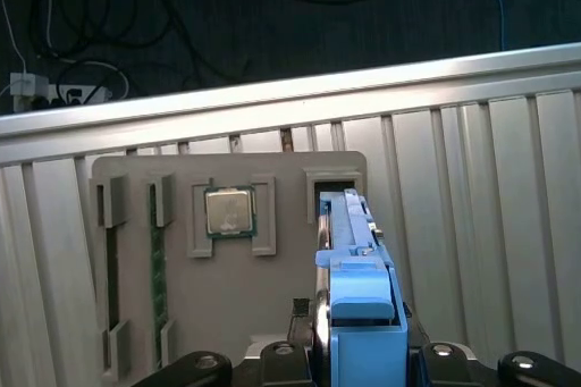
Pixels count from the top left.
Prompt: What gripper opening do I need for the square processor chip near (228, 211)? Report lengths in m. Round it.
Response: approx. 0.03 m

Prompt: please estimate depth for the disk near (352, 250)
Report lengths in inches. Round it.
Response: approx. 6 in

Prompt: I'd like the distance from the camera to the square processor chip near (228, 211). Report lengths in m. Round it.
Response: approx. 0.33 m

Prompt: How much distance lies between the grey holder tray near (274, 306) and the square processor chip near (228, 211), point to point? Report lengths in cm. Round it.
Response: approx. 8 cm

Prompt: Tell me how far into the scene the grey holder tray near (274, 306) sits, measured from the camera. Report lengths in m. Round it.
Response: approx. 0.34 m

